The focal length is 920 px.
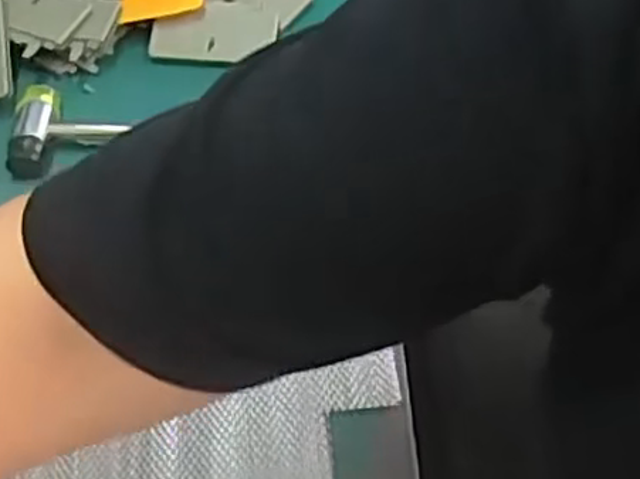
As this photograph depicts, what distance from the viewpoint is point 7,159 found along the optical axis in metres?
0.57

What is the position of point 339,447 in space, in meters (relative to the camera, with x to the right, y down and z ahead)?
(0.009, 0.105, 0.480)

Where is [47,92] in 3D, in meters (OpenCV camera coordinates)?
(-0.175, -0.094, 0.580)

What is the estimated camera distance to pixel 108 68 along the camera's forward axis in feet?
2.02

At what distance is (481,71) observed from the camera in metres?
0.24

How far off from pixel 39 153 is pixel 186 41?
13.4 centimetres

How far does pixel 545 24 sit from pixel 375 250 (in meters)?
0.07

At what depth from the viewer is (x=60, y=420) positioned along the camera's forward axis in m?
0.32

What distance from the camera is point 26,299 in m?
0.30

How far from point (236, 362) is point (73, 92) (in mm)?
359

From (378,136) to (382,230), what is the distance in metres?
0.03

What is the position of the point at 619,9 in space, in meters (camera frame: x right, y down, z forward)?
(0.070, -0.054, 0.219)

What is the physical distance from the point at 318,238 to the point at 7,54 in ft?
1.34

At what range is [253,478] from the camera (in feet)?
1.46

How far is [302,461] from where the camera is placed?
1.480 feet

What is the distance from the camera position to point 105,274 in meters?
0.28

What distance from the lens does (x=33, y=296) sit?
0.990ft
